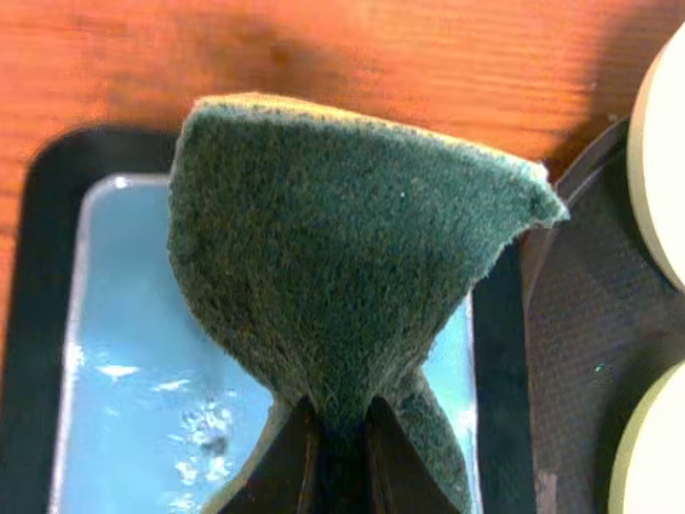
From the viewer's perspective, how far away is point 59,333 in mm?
178

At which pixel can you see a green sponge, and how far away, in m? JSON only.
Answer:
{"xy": [338, 257], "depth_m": 0.088}

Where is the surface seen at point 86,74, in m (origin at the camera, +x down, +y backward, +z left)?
(-0.082, -0.207, 0.116)

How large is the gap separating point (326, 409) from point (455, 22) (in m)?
0.239

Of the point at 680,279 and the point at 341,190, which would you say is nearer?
the point at 341,190

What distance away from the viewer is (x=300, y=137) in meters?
0.087

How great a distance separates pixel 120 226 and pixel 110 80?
0.229 feet

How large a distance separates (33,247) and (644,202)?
0.261m

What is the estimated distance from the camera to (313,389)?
8.7 cm

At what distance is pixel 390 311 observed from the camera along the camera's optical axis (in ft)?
0.293

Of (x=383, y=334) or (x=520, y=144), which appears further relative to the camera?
(x=520, y=144)

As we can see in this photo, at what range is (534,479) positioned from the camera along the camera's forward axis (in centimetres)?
18.1

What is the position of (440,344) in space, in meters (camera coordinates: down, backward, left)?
(0.041, -0.215, -0.045)

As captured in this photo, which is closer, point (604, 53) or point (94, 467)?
point (94, 467)

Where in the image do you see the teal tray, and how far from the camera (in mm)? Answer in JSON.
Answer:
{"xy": [139, 386], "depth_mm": 185}

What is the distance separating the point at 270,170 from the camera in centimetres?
8.8

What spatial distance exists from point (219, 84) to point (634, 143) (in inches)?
8.01

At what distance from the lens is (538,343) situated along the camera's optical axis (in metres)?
0.222

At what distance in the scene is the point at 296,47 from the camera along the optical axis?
0.231 metres
